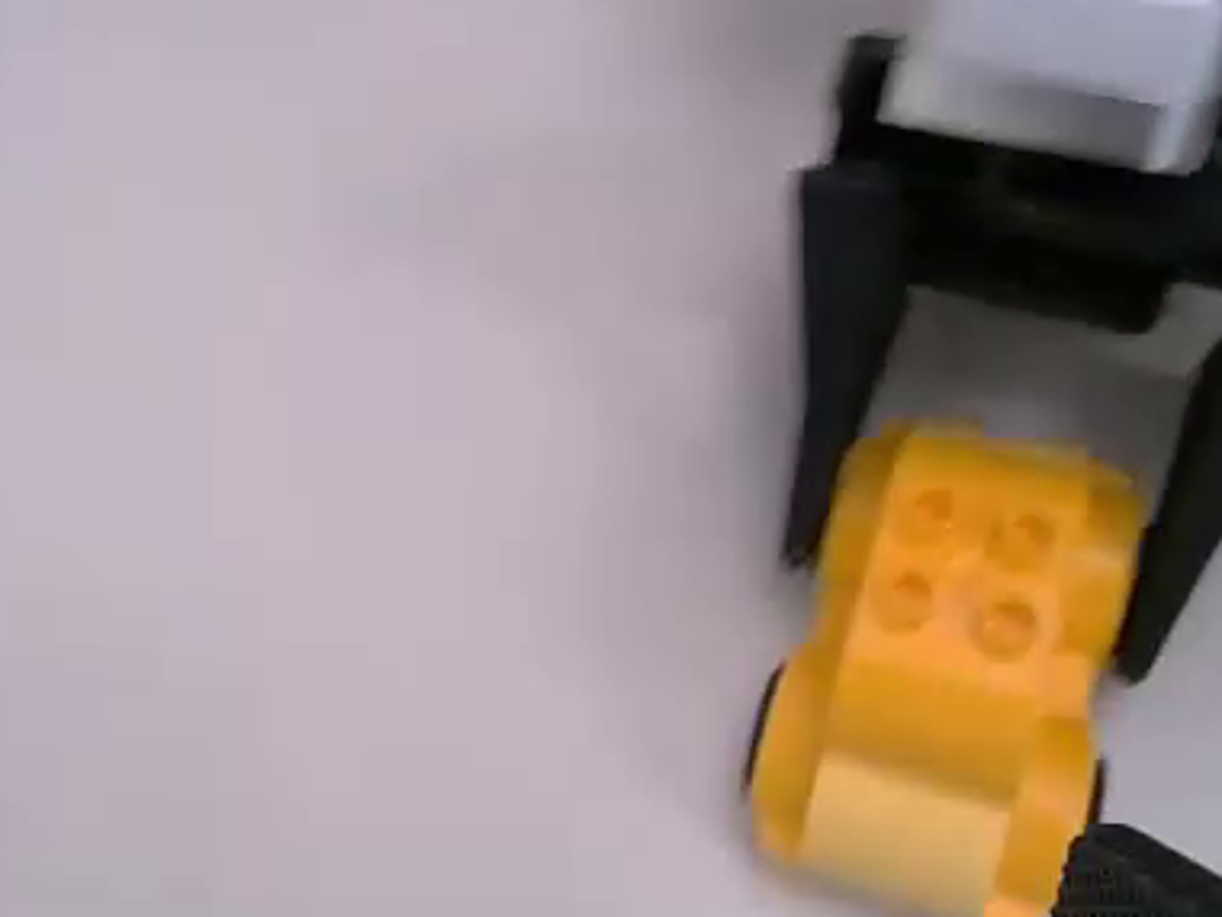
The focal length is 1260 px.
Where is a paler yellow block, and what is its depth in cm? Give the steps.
Position in the image: (927, 773)
Opposite edges: (882, 897), (1031, 448)
Apparent size = √((1031 − 882)² + (897 − 448)²) = 473 px
Physical size ≈ 8.7 cm
Depth = focal length × physical size ÷ apparent size = 1260 × 8.7 ÷ 473 = 23.2 cm
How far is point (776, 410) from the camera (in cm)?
29.6
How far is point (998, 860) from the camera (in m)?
0.216
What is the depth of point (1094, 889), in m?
0.089
